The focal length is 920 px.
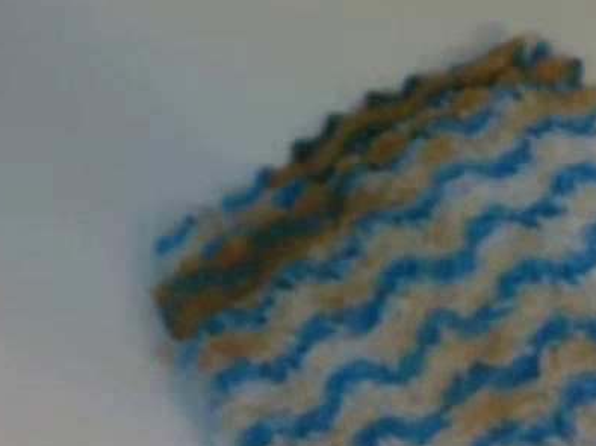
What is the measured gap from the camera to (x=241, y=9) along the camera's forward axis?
0.249 metres

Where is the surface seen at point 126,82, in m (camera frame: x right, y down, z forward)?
(-0.045, -0.037, 0.247)

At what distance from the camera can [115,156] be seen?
0.243 meters

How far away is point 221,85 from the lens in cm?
24.5

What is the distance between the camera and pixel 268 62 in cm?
24.6

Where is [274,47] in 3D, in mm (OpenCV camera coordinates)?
(-6, -46, 247)

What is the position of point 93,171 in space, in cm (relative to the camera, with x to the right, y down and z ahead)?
(-5.3, -1.3, 24.2)

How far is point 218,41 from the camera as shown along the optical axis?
248mm

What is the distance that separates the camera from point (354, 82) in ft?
0.789

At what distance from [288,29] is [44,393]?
0.114 meters

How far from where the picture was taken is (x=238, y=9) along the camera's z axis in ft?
0.818

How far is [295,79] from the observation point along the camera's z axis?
0.243 m

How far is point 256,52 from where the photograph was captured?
0.810 feet
